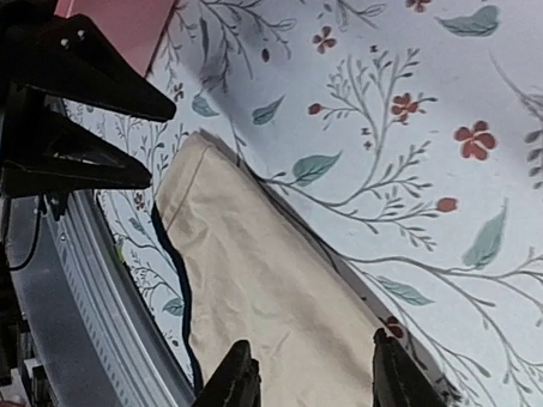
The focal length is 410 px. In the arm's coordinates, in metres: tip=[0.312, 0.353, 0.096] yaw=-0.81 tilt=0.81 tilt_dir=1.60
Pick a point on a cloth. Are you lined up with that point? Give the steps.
Cloth: pixel (261, 286)
Where the gripper would land if lowered straight down: (442, 276)
Offset right in the picture ≈ -0.098 m
Offset up in the picture ≈ -0.016 m
Picture right, in the arm's axes = (cos(yaw), sin(yaw)) = (cos(-0.81), sin(-0.81)) = (0.689, -0.724)
Picture up, in the arm's axes = (-sin(yaw), cos(yaw)) = (0.724, 0.689)
Move = offset right · picture right + offset up · picture up = -0.098 · (0.689, -0.724) + (-0.016) · (0.724, 0.689) = (-0.079, 0.060) m
New position = tip + move = (0.312, 0.353) + (-0.079, 0.060) = (0.233, 0.413) m
Length of the move = √((-0.079)² + 0.060²) = 0.099 m
Lined up (within 0.02 m)? 0.099 ≥ 0.02, so no
